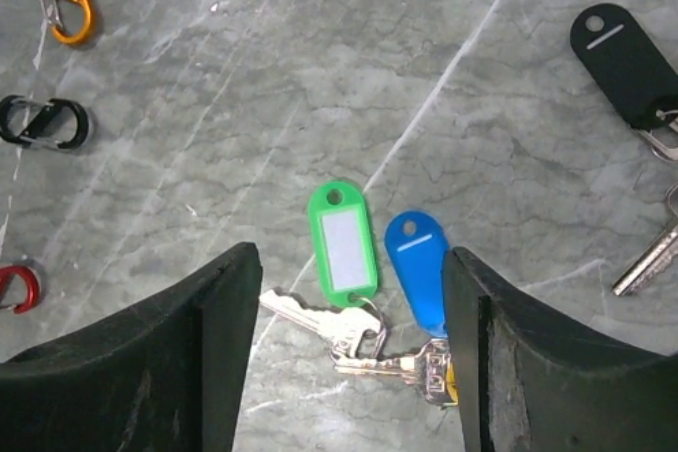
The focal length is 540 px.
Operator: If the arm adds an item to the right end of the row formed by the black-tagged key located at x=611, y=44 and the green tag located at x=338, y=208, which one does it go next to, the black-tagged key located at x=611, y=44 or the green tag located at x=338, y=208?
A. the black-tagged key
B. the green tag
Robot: A.
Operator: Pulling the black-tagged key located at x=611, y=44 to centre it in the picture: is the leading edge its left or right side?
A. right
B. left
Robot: B.
